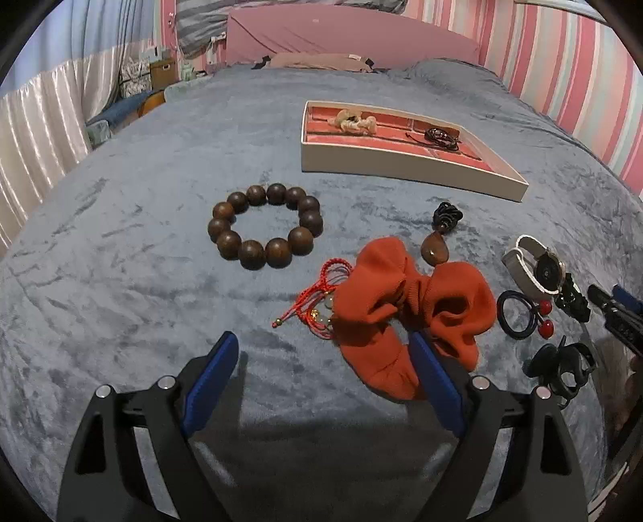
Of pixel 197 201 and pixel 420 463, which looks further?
pixel 197 201

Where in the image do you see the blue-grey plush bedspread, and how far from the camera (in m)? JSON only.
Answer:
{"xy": [141, 281], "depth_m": 0.156}

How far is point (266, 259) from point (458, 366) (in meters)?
0.14

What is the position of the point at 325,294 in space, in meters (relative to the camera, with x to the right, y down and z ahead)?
(0.002, 0.020, 0.160)

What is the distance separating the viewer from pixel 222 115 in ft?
1.42

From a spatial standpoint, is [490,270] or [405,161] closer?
[490,270]

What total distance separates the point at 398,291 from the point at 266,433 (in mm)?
100

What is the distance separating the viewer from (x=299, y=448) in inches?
3.84

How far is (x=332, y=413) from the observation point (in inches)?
4.38

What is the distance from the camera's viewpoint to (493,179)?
25.6 centimetres

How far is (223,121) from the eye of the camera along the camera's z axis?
39.8cm

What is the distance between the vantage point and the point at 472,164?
34.3cm

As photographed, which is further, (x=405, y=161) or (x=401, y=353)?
(x=405, y=161)

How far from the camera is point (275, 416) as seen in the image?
108mm

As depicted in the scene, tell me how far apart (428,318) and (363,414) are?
0.06 m

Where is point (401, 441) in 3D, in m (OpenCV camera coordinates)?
(0.041, 0.093, 0.099)

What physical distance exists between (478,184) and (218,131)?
41.6 cm

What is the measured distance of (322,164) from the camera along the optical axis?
9.97 inches

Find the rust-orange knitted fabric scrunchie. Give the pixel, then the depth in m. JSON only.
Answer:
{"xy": [406, 317], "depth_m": 0.141}
